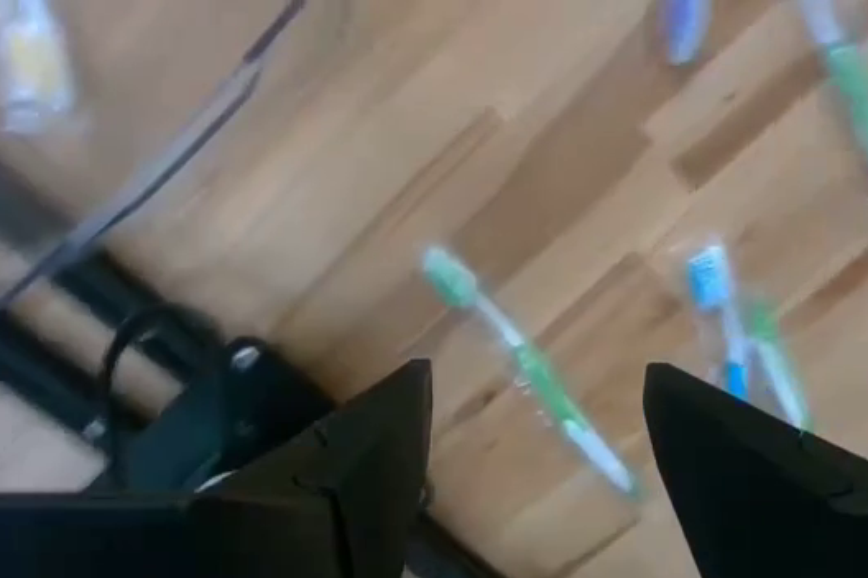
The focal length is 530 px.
In which direction and by how much should the end effector translate sideways to align with the toothbrush at <454, 279>?
A. left by 1.1 inches
B. right by 1.1 inches
Answer: A
2.5 inches forward along the gripper axis — would that still leave it short of the toothbrush at <454, 279>?
A. Yes
B. No
Answer: A
